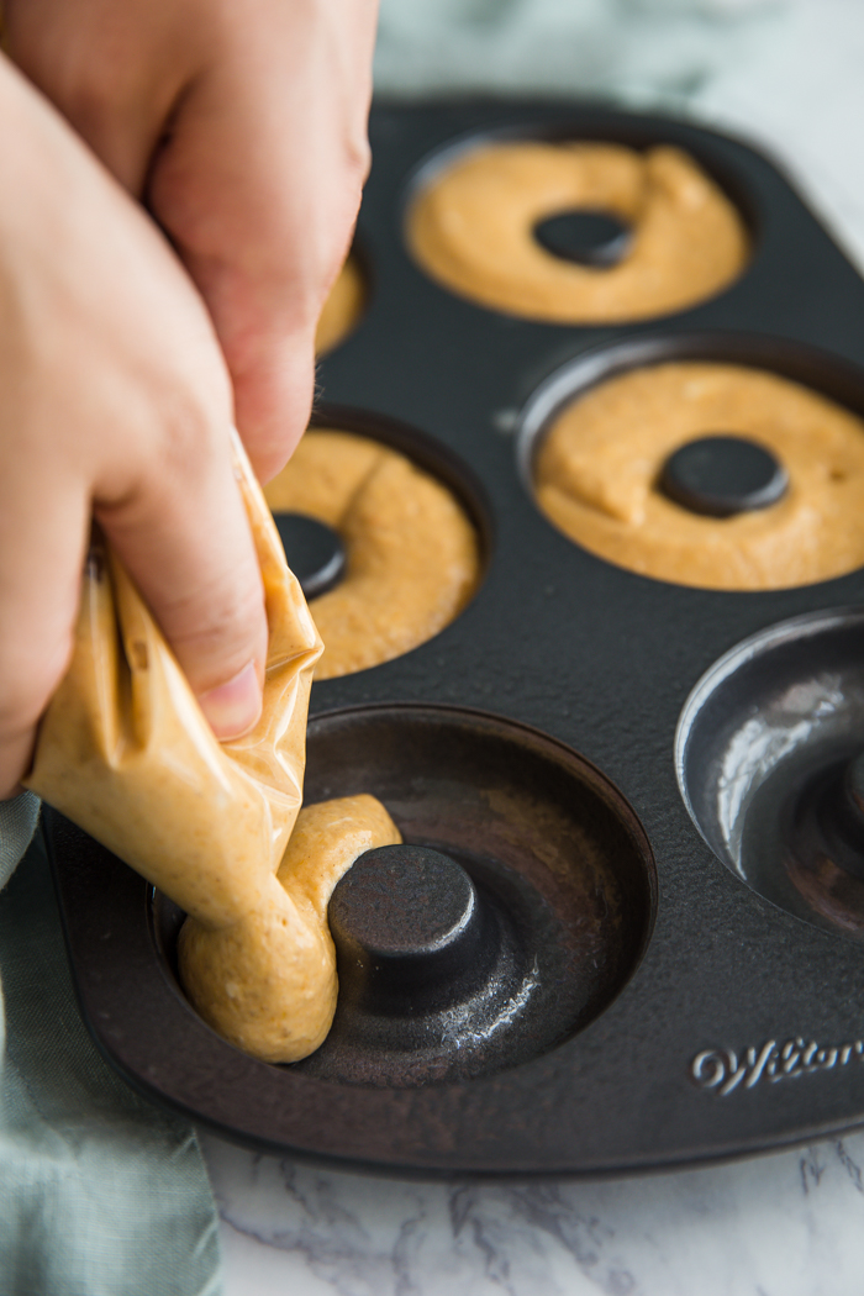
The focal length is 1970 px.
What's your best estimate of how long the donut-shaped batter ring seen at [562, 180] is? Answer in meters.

0.074 m

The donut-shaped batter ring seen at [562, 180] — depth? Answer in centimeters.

45.0 cm

